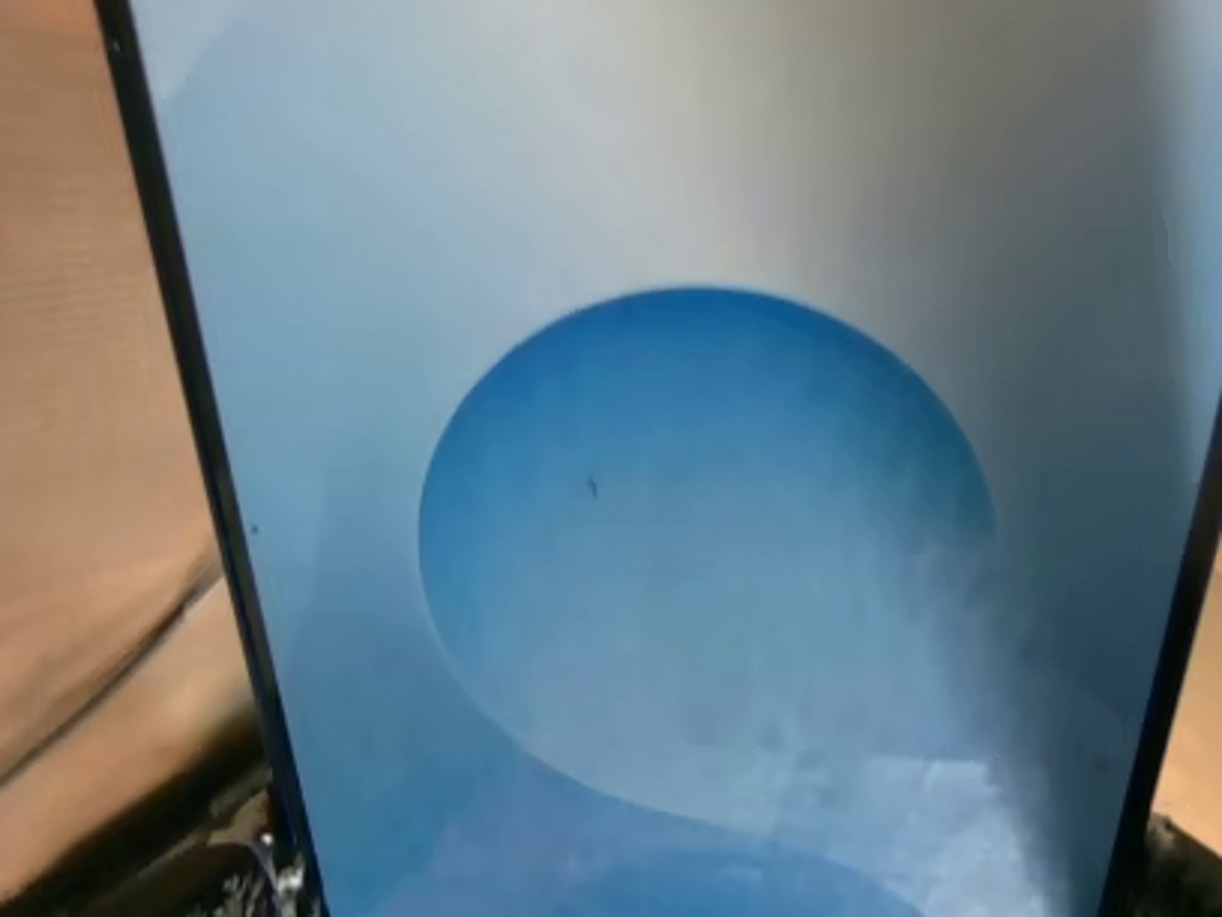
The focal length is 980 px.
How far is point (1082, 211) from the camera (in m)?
0.066
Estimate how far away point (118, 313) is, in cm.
23.2
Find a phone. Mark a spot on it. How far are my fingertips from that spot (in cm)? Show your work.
Where the fingertips would meet: at (711, 864), depth ≈ 9.5 cm
Phone: at (723, 292), depth ≈ 6.9 cm
Ahead = object depth - fingertip depth = 6.9 - 9.5 = -2.6 cm
Right of the fingertips ≈ 0.1 cm
Down from the fingertips ≈ -5.0 cm
Total distance = sqrt(ahead^2 + right^2 + down^2) = sqrt((-2.6)^2 + 0.1^2 + (-5.0)^2) = 5.6 cm
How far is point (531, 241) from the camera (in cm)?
6.8
